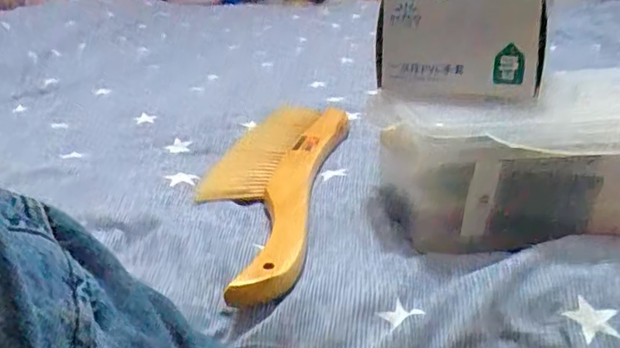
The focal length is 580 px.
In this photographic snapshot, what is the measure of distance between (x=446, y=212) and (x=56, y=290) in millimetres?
331

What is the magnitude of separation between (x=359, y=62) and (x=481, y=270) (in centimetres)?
75.5

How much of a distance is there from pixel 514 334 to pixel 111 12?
153.2 cm

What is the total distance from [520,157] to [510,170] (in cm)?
1.4

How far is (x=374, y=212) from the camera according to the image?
501mm

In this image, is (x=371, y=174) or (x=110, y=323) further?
(x=371, y=174)

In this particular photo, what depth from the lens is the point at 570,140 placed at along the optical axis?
0.407 m

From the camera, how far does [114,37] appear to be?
1358 mm

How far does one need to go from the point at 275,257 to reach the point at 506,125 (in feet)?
0.619

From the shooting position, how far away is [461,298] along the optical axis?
0.384m

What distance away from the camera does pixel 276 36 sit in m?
1.317

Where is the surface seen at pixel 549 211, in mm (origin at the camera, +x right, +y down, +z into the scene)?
(180, 28, 451)

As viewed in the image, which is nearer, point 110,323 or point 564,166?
point 110,323

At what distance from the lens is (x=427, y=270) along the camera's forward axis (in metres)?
0.418

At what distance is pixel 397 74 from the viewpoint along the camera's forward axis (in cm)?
49.5

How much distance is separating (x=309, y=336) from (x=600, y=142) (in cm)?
23.7

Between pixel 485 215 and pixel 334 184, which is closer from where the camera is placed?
pixel 485 215

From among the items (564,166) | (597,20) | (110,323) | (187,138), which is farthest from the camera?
(597,20)

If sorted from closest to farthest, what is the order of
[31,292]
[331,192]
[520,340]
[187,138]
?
[31,292] → [520,340] → [331,192] → [187,138]

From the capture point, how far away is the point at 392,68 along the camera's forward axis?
0.498m

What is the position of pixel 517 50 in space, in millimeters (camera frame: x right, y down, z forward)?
(156, -93, 446)

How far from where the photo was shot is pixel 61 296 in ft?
0.642

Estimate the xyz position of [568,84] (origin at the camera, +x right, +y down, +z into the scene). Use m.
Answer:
(0.209, -0.073, 0.482)
